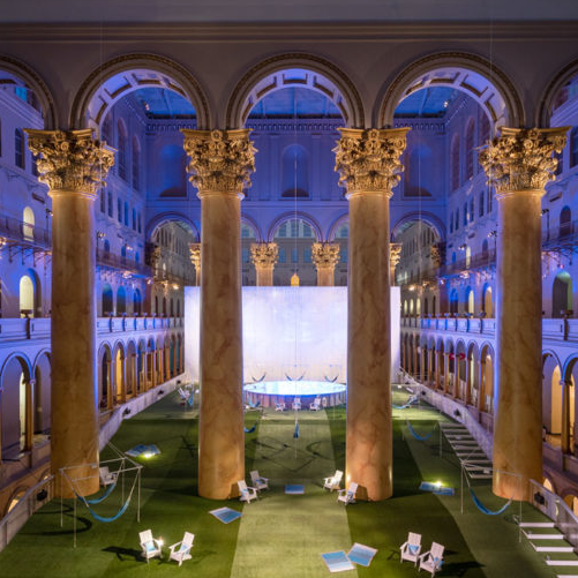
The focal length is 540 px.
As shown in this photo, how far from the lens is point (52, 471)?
42.3ft

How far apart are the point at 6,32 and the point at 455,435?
751 inches

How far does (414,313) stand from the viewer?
4669cm

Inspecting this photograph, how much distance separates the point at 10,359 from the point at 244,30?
13.4 meters

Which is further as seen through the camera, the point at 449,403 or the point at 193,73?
the point at 449,403

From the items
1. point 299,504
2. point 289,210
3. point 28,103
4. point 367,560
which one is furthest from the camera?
point 289,210

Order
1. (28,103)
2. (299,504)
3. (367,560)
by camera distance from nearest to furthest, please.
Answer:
(367,560)
(299,504)
(28,103)

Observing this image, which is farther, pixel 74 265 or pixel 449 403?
pixel 449 403

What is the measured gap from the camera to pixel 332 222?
32828mm

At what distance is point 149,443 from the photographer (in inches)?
738

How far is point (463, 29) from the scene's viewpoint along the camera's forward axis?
12.8 metres

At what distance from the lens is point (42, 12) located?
42.9 feet

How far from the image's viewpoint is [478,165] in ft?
95.8

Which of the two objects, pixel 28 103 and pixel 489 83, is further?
pixel 28 103

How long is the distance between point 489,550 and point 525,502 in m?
2.65

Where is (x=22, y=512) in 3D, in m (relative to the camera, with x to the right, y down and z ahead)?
(-5.45, 4.58, 11.31)

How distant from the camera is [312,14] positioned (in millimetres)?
12904

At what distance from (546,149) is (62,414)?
12890 millimetres

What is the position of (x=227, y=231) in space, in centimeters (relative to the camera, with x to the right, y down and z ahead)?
(-143, -137, 1281)

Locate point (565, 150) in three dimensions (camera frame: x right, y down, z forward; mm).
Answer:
(11242, -5624, 21765)

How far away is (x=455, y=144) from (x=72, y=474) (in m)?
28.4

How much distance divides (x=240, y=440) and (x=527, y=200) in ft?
29.0

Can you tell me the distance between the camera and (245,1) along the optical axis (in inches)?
508
